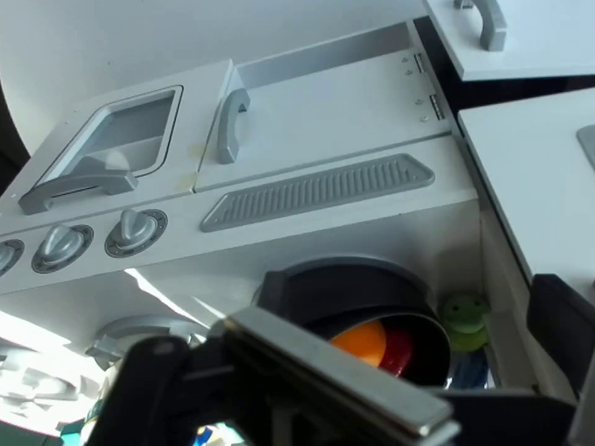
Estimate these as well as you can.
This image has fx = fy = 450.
As far as I can tell, the spot at pixel column 101, row 166 is 58.0 cm from the camera.
Of the two, the spot at pixel column 566, row 418 and the spot at pixel column 149, row 46, the farther is the spot at pixel column 149, row 46.
Between the spot at pixel column 72, row 230 and the spot at pixel column 326, row 36, the one lying at greater depth is the spot at pixel column 326, row 36.
Measured from the camera, the spot at pixel column 394, row 334 is 37.1 cm away.
The distance between the camera and the spot at pixel column 471, row 18 comes out to 39.4 cm.
